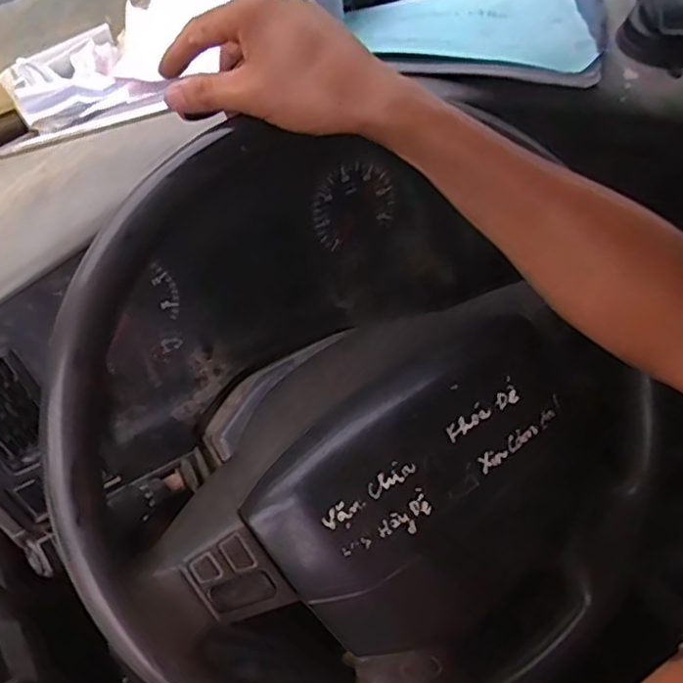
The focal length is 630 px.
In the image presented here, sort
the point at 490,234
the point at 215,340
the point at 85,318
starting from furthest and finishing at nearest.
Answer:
1. the point at 215,340
2. the point at 490,234
3. the point at 85,318

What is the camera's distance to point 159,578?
365mm

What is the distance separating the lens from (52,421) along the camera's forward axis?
1.149 feet

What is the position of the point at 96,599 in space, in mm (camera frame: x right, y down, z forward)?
(-143, 150, 352)

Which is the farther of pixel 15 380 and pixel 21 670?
pixel 21 670

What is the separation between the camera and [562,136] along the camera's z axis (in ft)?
1.961

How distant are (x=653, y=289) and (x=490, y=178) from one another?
11.7cm

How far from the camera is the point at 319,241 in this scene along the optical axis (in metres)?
0.620

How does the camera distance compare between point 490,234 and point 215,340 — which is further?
point 215,340

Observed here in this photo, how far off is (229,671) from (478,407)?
0.364 meters

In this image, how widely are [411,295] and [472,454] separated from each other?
0.272m

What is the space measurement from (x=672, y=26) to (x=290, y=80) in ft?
1.275

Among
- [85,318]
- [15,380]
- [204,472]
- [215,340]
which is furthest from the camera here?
[215,340]

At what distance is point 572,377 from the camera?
47.2 centimetres

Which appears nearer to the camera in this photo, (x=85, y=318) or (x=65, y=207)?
(x=85, y=318)

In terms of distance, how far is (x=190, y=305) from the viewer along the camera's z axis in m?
0.583

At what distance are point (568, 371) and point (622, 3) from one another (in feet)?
1.274

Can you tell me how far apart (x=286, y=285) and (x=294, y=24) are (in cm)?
28.1

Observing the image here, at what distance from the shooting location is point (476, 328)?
1.518 feet

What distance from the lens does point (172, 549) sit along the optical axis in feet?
1.251

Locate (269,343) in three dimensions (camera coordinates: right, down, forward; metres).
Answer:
(-0.070, 0.003, 0.612)

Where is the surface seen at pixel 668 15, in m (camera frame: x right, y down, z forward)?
(0.281, -0.279, 0.574)

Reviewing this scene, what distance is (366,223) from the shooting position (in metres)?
0.632
